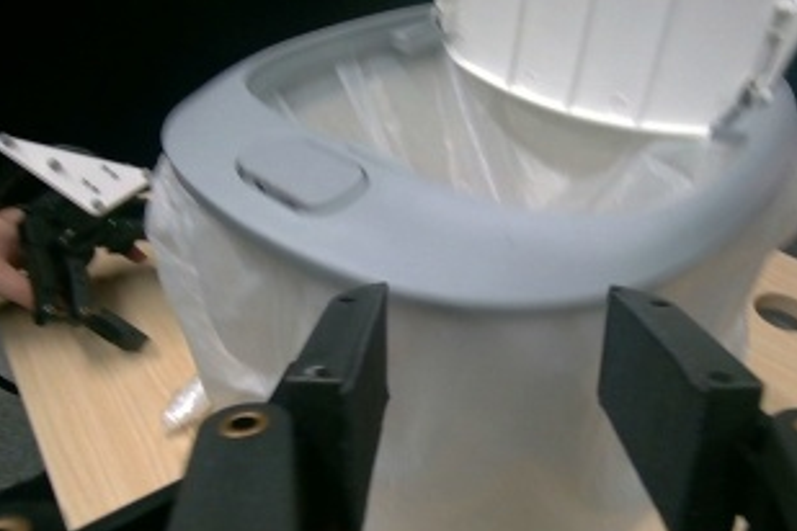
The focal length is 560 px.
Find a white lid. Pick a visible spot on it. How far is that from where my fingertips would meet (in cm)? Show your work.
Where the fingertips would meet: pixel (484, 318), depth ≈ 11.2 cm
White lid: pixel (640, 52), depth ≈ 22.4 cm
Ahead = object depth - fingertip depth = 22.4 - 11.2 = 11.2 cm
Right of the fingertips ≈ 7.2 cm
Down from the fingertips ≈ -10.0 cm
Total distance = sqrt(ahead^2 + right^2 + down^2) = sqrt(11.2^2 + 7.2^2 + (-10.0)^2) = 16.7 cm
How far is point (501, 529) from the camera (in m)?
0.18
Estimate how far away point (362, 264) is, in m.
0.13
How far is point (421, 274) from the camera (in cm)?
12.9
